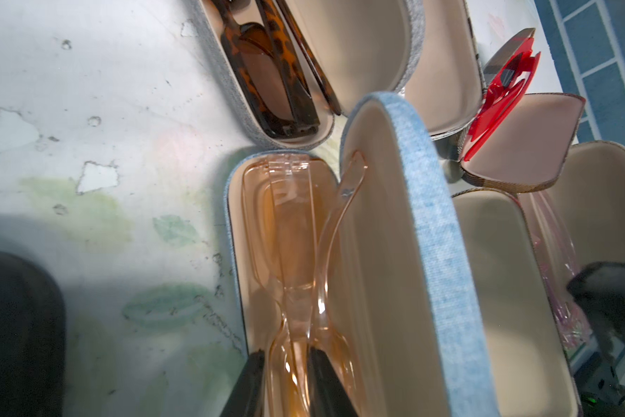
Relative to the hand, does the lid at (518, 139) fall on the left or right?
Right.
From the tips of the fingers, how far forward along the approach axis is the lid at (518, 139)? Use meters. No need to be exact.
0.15 m.
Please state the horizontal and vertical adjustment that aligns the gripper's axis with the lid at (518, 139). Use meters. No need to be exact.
0.20 m to the right and 0.05 m up.
